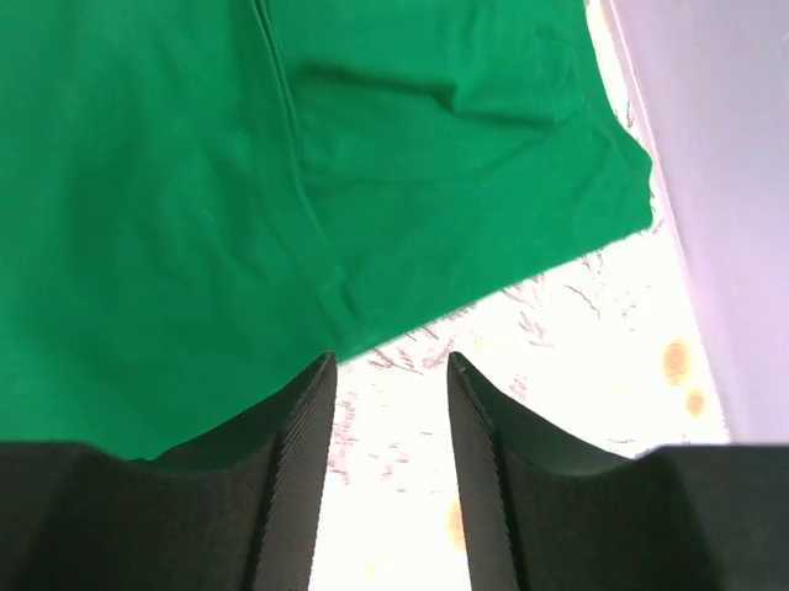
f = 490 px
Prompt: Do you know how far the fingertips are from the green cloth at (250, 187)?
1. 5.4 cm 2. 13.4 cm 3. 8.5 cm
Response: 2.

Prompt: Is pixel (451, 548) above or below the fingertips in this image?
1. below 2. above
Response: 1.

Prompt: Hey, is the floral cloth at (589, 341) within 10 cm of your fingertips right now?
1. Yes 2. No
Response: 2.

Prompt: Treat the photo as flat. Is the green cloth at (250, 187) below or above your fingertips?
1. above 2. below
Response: 1.

